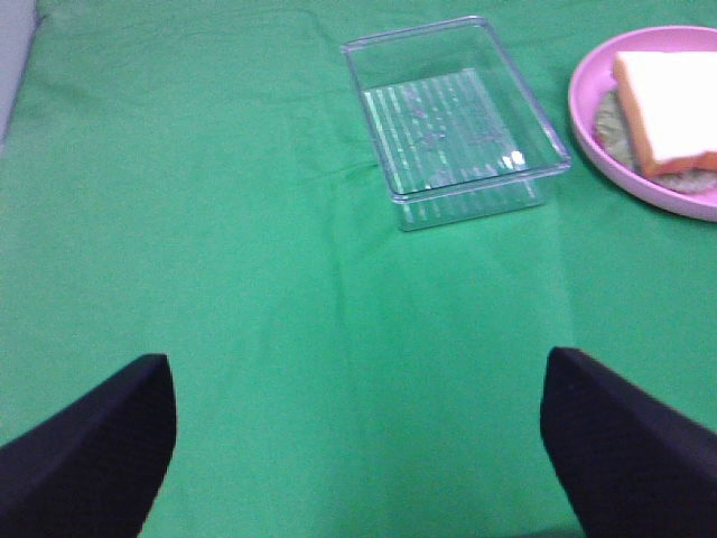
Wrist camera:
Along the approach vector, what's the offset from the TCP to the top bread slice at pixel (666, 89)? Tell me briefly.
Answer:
About 34.6 centimetres.
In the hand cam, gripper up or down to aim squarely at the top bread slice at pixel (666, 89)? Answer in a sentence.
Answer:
Shift up.
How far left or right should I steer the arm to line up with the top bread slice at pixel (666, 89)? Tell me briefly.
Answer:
Roughly 24.7 centimetres right.
